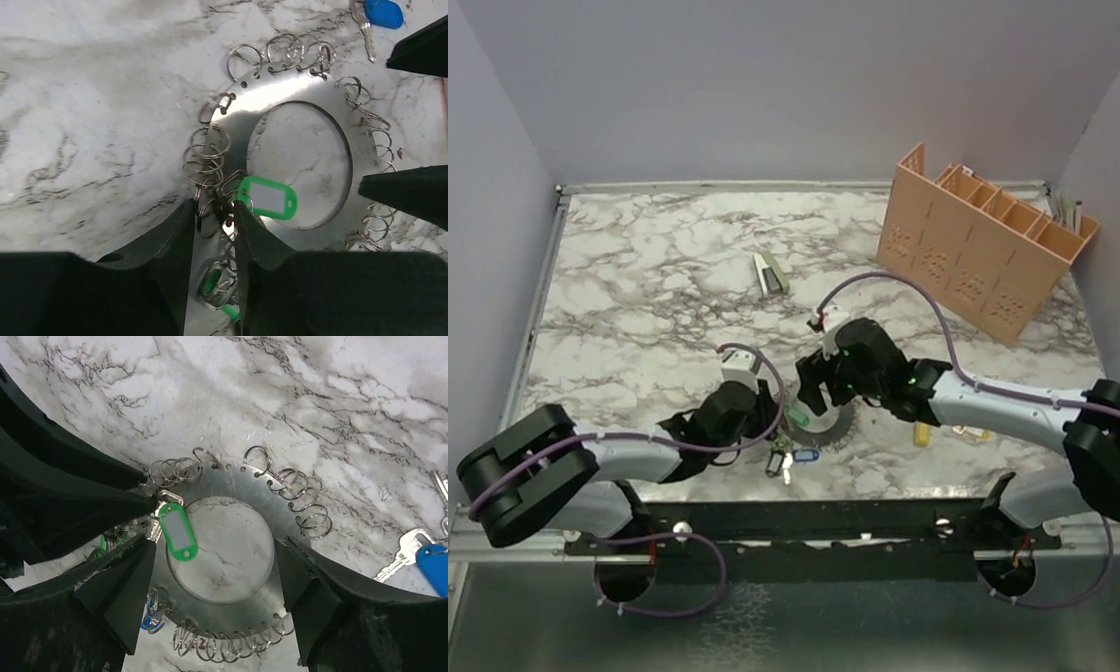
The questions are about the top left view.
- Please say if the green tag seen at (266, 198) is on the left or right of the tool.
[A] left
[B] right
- B
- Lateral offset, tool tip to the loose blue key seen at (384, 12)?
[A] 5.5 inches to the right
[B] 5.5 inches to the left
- A
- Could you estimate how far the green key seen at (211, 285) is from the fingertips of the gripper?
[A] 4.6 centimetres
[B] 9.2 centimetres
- A
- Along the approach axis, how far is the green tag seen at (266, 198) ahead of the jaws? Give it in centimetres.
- 1.4 centimetres
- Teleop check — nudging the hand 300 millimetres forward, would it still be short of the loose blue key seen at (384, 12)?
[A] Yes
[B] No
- B
